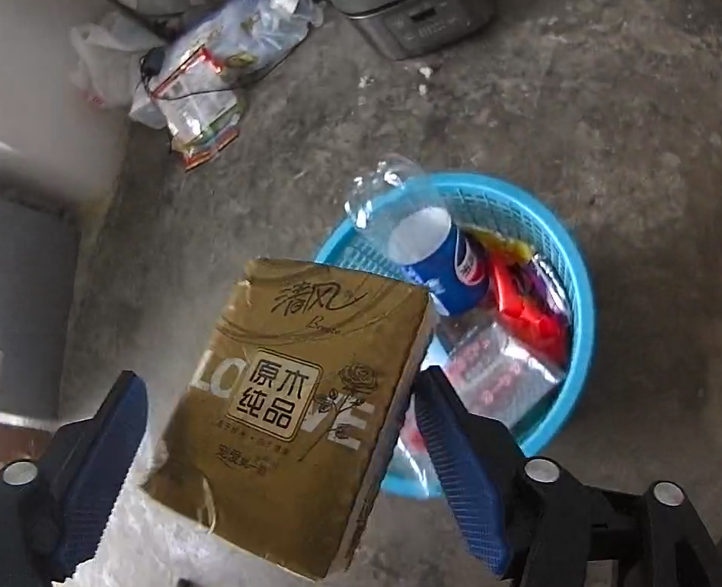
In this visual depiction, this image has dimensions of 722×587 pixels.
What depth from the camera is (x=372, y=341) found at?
0.100 metres

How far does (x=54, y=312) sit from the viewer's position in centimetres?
101.1

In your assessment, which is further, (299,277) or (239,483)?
(299,277)

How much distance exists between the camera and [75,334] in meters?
1.009

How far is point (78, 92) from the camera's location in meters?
0.979

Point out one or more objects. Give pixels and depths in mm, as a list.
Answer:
- blue basket (572, 295): 310 mm
- Pepsi bottle (439, 257): 356 mm
- gold tissue pack (294, 409): 95 mm

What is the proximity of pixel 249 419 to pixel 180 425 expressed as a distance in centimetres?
1.7

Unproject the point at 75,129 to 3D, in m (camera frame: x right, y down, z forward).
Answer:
(-0.728, -0.423, 0.985)

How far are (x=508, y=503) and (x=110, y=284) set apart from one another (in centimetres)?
108.3

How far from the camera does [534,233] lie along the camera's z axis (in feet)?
1.124

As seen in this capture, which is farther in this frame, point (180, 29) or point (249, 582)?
point (180, 29)

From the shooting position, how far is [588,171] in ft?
1.650

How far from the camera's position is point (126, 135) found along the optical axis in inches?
44.10

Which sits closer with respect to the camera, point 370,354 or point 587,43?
point 370,354

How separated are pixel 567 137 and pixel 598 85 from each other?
3.66 inches

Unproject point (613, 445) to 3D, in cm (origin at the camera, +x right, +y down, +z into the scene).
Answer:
(27.0, 16.0, 42.2)

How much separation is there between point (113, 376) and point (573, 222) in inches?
35.03

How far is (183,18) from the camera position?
3.308 feet
